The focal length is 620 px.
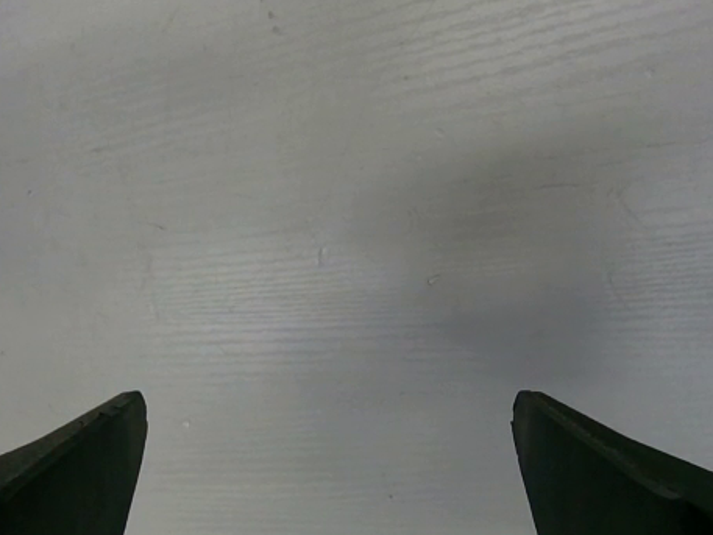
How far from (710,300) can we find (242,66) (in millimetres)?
156

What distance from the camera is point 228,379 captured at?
22.9cm

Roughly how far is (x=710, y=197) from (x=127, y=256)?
0.630 ft

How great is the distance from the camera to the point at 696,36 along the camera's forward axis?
6.36 inches

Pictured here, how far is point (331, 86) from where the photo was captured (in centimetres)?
19.2

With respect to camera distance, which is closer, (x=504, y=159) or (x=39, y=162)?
(x=504, y=159)

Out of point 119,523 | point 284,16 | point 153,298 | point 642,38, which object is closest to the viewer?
point 119,523

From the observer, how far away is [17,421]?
0.884 feet

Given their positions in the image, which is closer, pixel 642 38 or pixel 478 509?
pixel 642 38

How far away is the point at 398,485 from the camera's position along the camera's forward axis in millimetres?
218

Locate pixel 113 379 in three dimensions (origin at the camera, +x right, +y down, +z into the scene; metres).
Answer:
(-0.100, 0.046, 0.246)

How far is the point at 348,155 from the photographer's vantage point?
7.69 inches

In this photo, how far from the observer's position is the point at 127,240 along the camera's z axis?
0.746ft

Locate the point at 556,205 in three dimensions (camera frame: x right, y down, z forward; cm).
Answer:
(5.8, -1.8, 18.1)

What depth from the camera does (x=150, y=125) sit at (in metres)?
0.21

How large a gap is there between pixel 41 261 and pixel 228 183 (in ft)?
0.30

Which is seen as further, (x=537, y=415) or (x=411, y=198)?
(x=411, y=198)

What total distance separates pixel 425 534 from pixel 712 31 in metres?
0.18

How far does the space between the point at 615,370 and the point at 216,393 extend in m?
0.14

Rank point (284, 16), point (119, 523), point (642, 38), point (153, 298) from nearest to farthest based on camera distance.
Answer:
point (119, 523), point (642, 38), point (284, 16), point (153, 298)

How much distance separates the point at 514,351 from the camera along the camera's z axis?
0.19 m

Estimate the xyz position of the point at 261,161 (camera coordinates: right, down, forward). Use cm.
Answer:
(-3.1, -3.5, 20.4)
